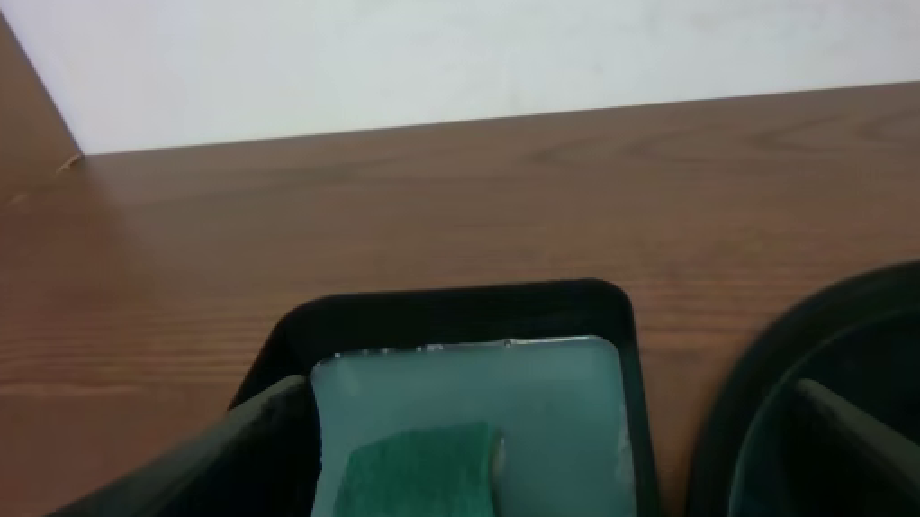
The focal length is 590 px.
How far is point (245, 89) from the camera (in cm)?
60.5
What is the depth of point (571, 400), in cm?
29.2
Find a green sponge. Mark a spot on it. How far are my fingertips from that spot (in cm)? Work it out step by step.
Where the fingertips would meet: pixel (543, 410), depth ≈ 9.5 cm
Green sponge: pixel (420, 474), depth ≈ 23.9 cm
Ahead = object depth − fingertip depth = 23.9 − 9.5 = 14.4 cm
Right of the fingertips ≈ -5.2 cm
Down from the fingertips ≈ 7.8 cm
Total distance = √(ahead² + right² + down²) = √(14.4² + (-5.2)² + 7.8²) = 17.2 cm
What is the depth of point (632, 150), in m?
0.528
